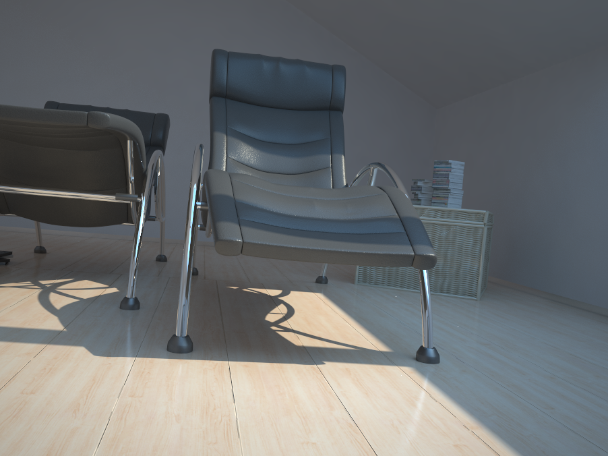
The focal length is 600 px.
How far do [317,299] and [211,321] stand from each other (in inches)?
33.3

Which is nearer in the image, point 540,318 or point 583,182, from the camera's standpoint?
point 540,318

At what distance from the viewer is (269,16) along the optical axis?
218 inches

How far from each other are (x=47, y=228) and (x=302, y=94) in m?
3.17

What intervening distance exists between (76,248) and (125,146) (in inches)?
83.9

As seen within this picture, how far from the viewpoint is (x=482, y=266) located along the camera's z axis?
3.37 m

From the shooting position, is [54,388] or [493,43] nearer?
[54,388]

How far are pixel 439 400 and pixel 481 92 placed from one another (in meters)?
3.93

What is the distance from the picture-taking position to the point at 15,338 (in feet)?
5.63

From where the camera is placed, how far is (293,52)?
18.4ft

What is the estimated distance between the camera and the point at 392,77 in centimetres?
576

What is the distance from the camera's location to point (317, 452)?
1.10 m

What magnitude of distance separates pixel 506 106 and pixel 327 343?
10.3ft

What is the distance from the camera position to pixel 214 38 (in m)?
5.47

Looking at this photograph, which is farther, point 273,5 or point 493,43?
point 273,5

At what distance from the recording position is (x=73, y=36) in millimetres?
5276

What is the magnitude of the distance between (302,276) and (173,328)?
6.01 feet

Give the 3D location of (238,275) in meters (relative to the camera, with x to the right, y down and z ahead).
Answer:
(-0.39, 0.28, 3.58)

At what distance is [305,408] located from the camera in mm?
1332

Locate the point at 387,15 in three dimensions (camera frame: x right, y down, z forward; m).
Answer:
(0.65, -1.64, 4.64)

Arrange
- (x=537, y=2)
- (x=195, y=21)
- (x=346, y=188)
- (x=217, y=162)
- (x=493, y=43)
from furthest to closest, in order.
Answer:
(x=195, y=21), (x=493, y=43), (x=537, y=2), (x=217, y=162), (x=346, y=188)

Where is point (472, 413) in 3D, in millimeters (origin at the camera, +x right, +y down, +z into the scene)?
(396, 434, 1397)

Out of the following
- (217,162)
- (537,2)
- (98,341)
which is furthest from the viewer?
(537,2)
